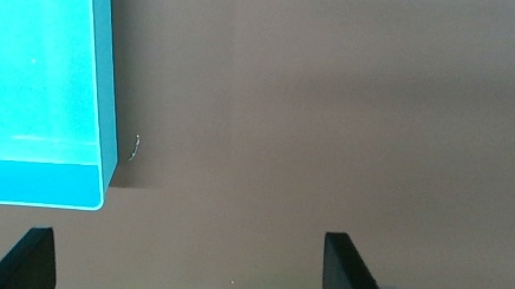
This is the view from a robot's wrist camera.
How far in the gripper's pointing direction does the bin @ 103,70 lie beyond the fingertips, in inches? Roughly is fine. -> 17 inches
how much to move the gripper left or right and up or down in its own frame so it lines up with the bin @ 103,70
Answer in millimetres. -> left 136 millimetres; up 45 millimetres
